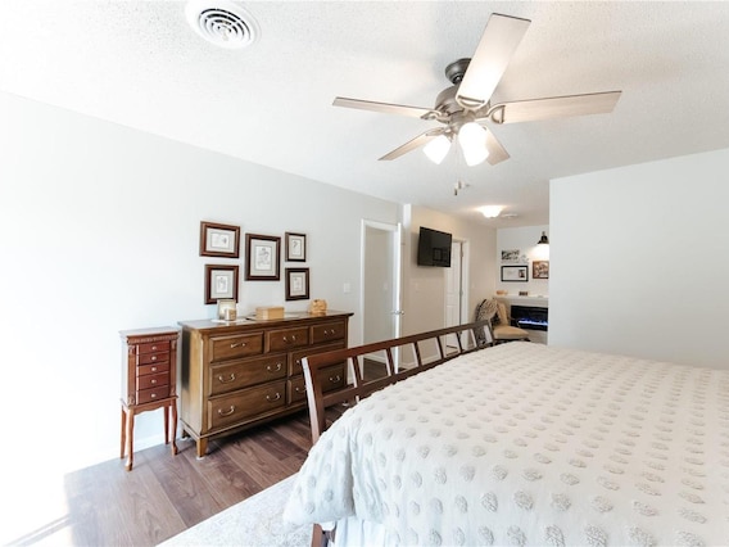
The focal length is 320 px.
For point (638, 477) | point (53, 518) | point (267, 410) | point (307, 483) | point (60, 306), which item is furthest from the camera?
point (267, 410)

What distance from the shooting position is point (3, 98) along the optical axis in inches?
73.6

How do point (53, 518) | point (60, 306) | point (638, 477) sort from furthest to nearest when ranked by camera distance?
point (60, 306), point (53, 518), point (638, 477)

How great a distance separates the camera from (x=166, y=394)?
87.9 inches

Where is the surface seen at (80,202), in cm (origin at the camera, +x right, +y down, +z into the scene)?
(-187, -47, 213)

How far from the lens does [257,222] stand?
2979mm

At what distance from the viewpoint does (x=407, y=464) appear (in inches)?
38.2

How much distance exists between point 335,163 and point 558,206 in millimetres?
2319

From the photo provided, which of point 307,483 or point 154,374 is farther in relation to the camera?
point 154,374

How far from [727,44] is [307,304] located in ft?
10.5

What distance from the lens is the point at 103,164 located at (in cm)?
220

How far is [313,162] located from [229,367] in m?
1.83

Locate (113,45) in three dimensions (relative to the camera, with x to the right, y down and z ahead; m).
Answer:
(-1.11, -1.01, 1.44)

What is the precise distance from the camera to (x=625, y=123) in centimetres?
210

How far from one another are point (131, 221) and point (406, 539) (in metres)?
2.53

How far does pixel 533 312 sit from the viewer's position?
5858mm

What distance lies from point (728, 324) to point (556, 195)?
1681 millimetres

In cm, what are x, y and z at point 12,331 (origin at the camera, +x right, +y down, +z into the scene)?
(-207, 34, 190)

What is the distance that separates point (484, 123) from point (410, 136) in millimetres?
489

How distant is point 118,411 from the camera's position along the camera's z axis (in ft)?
7.36

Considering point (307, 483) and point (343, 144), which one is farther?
point (343, 144)

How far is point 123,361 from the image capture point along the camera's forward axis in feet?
7.16

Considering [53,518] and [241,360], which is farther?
[241,360]
